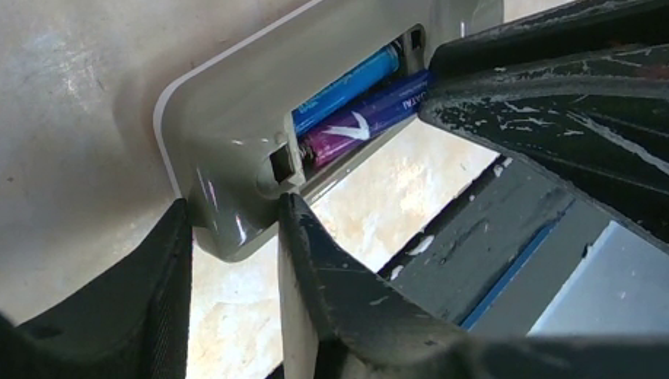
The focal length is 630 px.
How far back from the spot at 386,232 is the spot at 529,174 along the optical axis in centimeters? 7.9
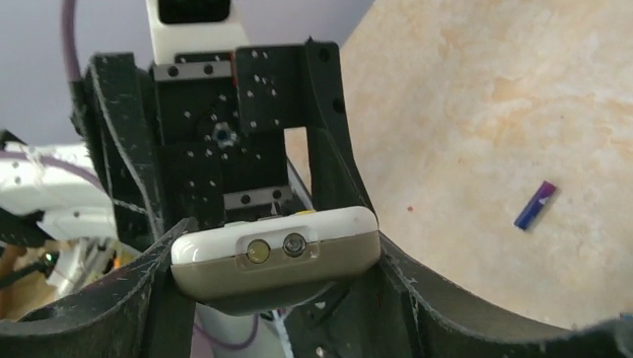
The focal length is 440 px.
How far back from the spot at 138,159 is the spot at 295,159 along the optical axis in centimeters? 48.0
